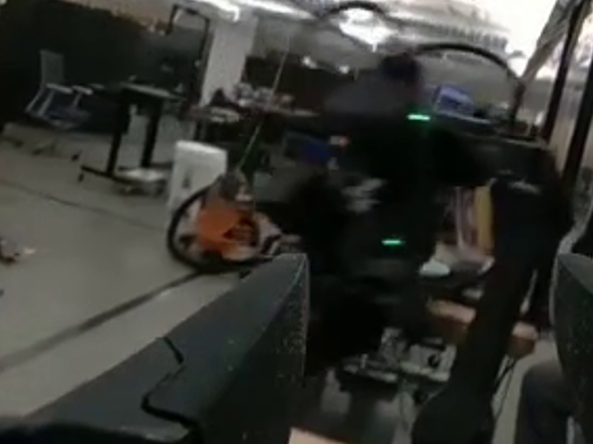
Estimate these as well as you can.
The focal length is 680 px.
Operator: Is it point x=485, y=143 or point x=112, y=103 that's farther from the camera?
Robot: Point x=112, y=103
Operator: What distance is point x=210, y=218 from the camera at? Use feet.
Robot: 16.3ft
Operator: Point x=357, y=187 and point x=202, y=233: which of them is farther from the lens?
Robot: Point x=202, y=233
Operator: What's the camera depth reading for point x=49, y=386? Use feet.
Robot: 9.4ft
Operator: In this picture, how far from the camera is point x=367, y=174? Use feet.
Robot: 1.5ft
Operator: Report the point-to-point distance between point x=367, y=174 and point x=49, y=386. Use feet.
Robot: 8.8ft
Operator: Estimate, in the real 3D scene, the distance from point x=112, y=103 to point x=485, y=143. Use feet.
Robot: 19.4ft
